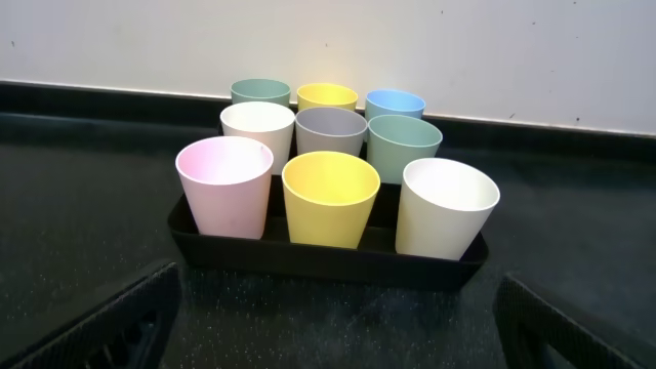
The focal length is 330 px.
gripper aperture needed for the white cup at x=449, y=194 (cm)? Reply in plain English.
Somewhere near 6.3 cm.
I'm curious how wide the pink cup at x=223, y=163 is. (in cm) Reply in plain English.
I'd estimate 6.6 cm.
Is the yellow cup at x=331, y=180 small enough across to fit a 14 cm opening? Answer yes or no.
yes
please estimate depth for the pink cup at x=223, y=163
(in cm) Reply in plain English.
Close to 29.6 cm.
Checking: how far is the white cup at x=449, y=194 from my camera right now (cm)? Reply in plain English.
Somewhere near 28.9 cm.
